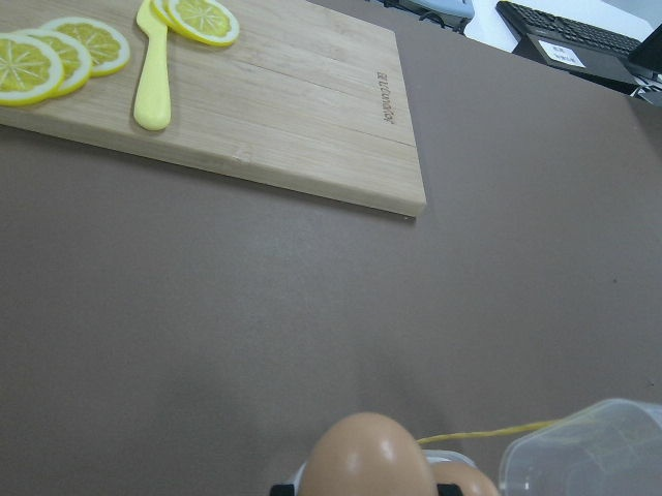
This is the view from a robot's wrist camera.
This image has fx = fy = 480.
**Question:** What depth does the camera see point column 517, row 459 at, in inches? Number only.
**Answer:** 8.8

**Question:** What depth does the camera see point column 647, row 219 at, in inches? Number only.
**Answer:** 19.9

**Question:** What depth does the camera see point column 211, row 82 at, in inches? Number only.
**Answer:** 14.0

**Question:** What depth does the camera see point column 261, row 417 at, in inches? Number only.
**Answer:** 9.9

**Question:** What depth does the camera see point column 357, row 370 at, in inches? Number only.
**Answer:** 11.2

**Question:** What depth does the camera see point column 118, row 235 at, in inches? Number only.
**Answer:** 11.0

